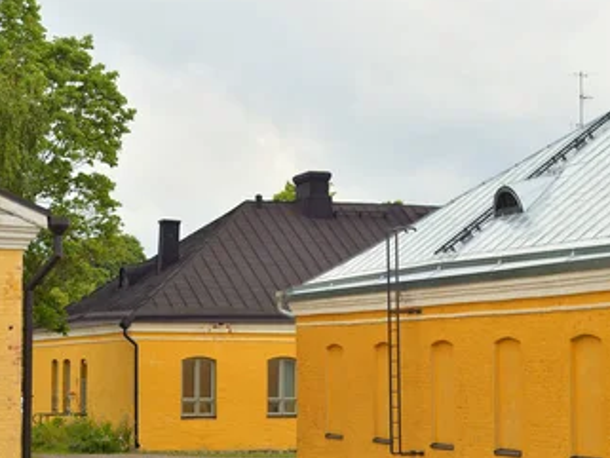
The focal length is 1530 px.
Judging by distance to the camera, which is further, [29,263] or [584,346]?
[29,263]

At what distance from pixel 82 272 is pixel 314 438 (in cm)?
1753

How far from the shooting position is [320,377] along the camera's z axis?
2747 centimetres

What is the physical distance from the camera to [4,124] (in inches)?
1092

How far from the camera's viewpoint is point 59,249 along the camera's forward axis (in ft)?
65.8

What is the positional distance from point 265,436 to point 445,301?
15.9 meters

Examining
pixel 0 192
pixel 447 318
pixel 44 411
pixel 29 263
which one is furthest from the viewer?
pixel 44 411

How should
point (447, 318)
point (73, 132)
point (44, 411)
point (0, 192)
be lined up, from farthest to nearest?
point (44, 411), point (73, 132), point (447, 318), point (0, 192)

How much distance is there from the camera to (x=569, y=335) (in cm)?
1928

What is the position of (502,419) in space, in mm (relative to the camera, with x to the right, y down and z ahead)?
(2742, 2637, 21122)

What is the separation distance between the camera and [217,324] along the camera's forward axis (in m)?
37.2

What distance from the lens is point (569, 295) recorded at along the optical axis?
19247mm

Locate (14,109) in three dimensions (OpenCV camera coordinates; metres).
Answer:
(-5.25, -2.16, 27.89)

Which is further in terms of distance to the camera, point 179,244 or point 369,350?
point 179,244

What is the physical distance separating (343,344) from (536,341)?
688 centimetres

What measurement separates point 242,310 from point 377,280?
42.4ft

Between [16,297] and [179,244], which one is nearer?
[16,297]

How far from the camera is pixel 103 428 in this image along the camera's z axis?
3734cm

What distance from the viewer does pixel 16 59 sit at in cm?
3472

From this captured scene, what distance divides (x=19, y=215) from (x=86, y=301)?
27.0 m

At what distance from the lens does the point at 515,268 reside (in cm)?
2013

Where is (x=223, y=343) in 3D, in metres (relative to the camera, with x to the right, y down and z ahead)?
(-1.99, 2.78, 37.32)

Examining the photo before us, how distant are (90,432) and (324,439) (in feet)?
38.2
